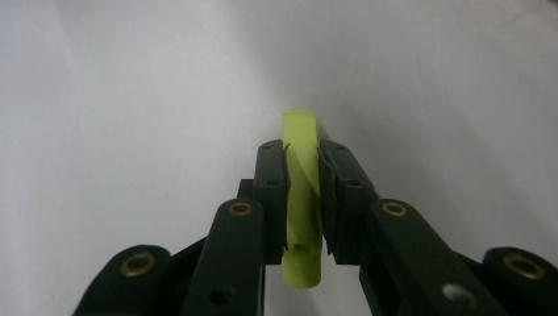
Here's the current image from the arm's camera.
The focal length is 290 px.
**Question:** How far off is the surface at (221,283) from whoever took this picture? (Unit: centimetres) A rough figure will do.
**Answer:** Roughly 5 cm

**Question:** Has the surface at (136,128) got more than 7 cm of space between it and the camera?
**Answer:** Yes

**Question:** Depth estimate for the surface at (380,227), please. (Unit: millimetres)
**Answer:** Roughly 65 mm

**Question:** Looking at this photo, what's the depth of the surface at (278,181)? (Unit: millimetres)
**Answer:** Roughly 79 mm

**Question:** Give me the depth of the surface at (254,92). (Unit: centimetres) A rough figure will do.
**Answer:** Roughly 14 cm

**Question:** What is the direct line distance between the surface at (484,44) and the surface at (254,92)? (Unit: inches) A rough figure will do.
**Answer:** Roughly 5 in

